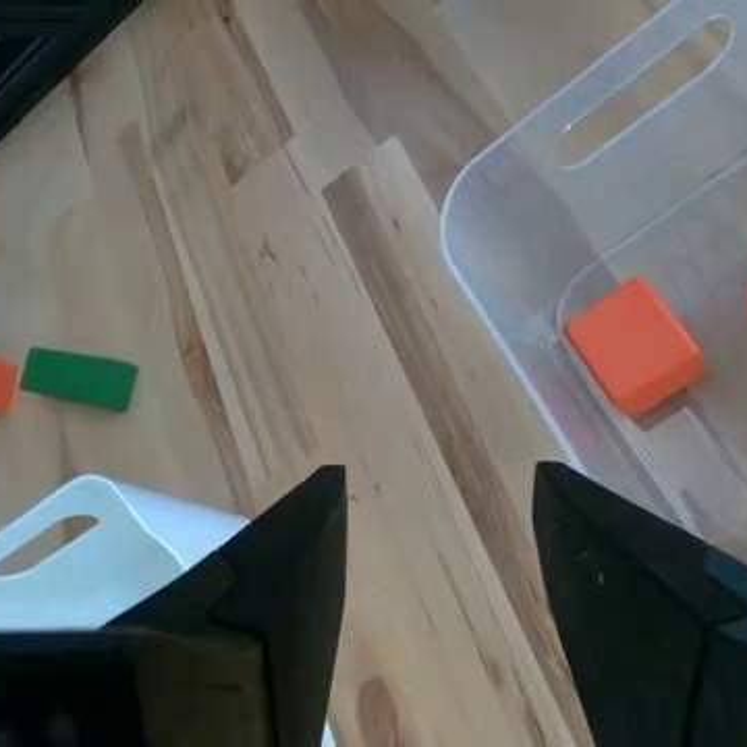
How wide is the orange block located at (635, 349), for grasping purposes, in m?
0.029

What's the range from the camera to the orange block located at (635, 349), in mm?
203

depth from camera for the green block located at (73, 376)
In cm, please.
36.3

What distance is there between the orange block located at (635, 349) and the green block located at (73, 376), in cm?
29.2

